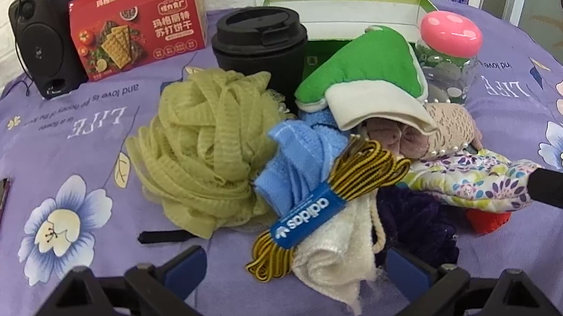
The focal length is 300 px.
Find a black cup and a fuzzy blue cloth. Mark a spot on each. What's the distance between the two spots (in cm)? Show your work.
Black cup: pixel (254, 40), depth ≈ 21.8 cm
Fuzzy blue cloth: pixel (310, 143), depth ≈ 17.3 cm
Offset across the image ≈ 9.9 cm
Depth offset = 21.8 − 17.3 = 4.5 cm
Straight-line distance = √(offset across the image² + depth offset²) = √(9.9² + 4.5²) = 10.9 cm
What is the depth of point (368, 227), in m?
0.17
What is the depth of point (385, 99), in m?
0.20
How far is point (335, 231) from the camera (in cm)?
16.8
